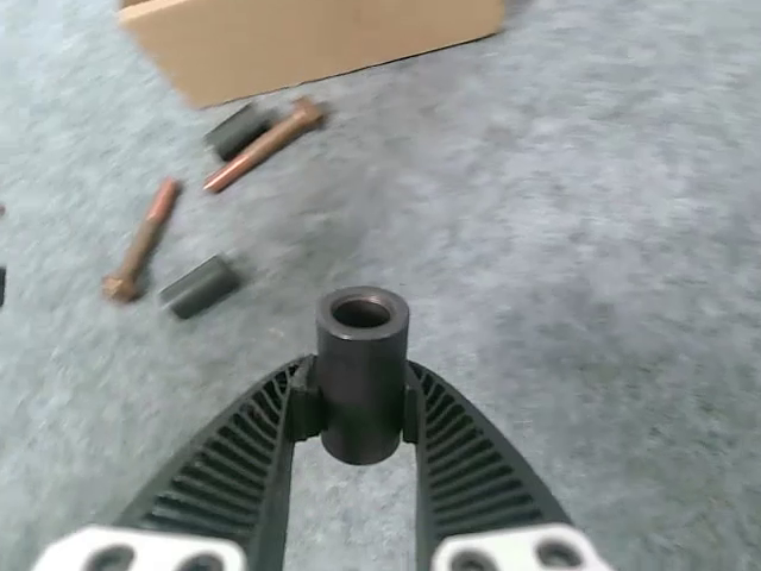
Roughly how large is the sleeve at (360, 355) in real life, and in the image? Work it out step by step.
Real size ≈ 4.0 cm
Edges: (352, 464), (365, 287)
Size in the image = √((365 − 352)² + (464 − 287)²) = 177 px
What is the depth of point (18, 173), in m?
0.342
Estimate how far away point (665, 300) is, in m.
0.214
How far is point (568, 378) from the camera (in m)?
0.211
